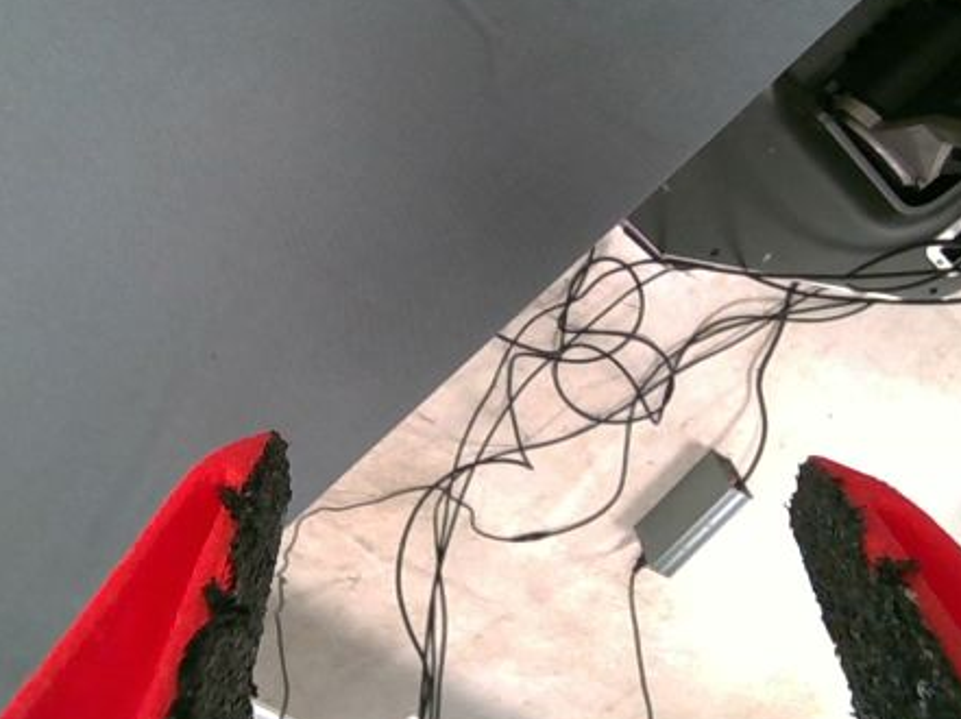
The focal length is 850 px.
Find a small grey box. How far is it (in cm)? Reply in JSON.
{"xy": [702, 502], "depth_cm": 141.9}
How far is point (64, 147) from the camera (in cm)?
22.5
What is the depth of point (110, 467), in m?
0.271
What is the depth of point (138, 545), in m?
0.075
